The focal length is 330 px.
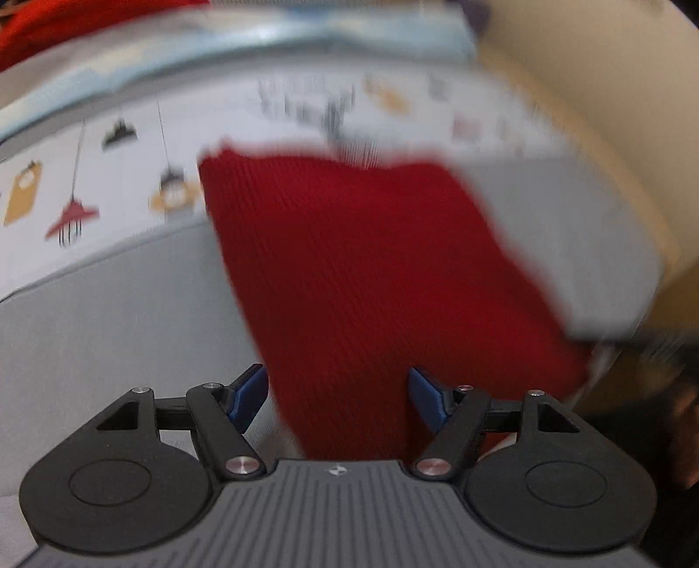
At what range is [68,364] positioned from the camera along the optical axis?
203 mm

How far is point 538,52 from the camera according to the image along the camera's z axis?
849 millimetres

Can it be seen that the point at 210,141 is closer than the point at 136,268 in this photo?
No

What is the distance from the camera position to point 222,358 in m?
0.241

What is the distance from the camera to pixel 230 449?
6.5 cm

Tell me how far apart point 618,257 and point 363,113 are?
1.677ft

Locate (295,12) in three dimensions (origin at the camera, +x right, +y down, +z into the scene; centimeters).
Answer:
(-13.0, -78.6, 66.9)

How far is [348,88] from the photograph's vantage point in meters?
0.493

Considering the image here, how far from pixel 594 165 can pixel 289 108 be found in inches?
29.85

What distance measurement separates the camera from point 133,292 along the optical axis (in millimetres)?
250

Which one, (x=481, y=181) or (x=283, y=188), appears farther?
(x=481, y=181)

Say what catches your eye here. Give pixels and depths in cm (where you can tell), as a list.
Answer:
- red knit garment (363,280)
- grey sheet (109,315): 23.5 cm

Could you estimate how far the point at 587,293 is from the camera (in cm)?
35.8

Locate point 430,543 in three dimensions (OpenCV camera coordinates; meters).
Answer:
(0.014, 0.041, 0.039)

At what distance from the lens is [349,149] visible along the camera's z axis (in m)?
0.398

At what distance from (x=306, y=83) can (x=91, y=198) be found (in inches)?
15.34

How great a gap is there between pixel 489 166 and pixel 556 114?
517mm

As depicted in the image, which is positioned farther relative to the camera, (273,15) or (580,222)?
(273,15)
